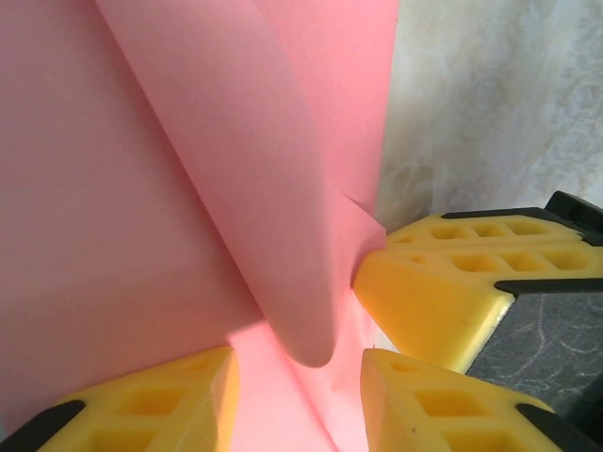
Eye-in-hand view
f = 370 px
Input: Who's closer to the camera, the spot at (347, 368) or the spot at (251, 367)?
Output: the spot at (251, 367)
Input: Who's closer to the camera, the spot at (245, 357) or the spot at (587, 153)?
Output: the spot at (245, 357)
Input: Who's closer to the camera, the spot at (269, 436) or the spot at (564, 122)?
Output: the spot at (269, 436)
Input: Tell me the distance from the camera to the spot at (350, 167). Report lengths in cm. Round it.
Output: 10 cm
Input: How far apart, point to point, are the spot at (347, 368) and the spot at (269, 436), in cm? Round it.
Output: 3 cm
